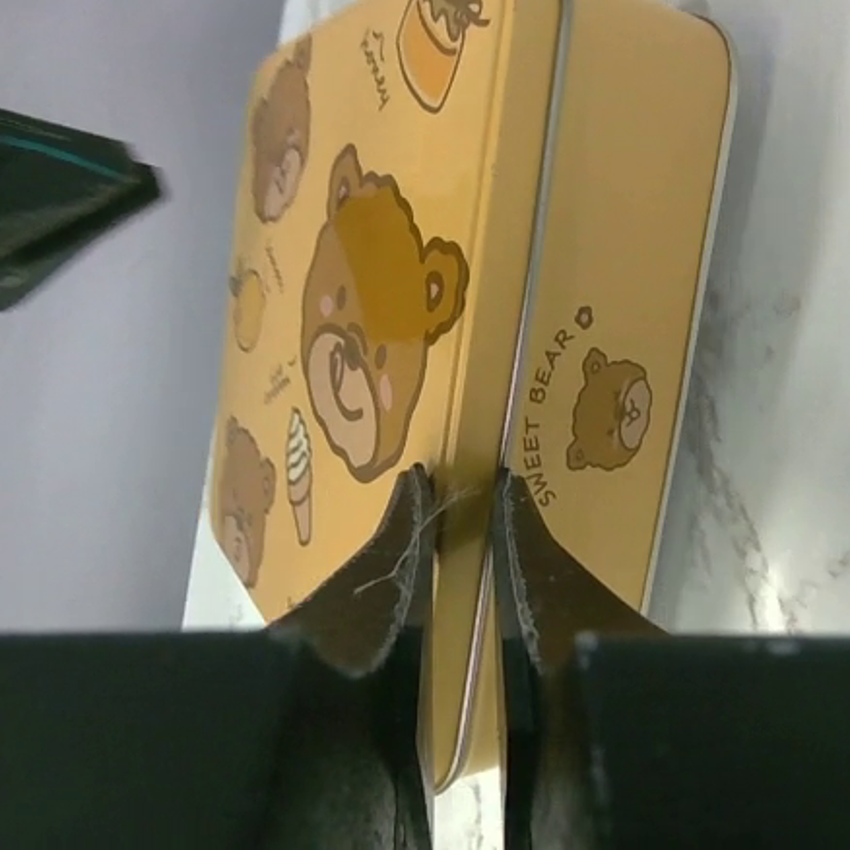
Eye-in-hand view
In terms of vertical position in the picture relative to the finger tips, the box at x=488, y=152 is further up.
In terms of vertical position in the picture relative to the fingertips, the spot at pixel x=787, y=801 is further down.
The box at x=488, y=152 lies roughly 64 mm from the fingertips.
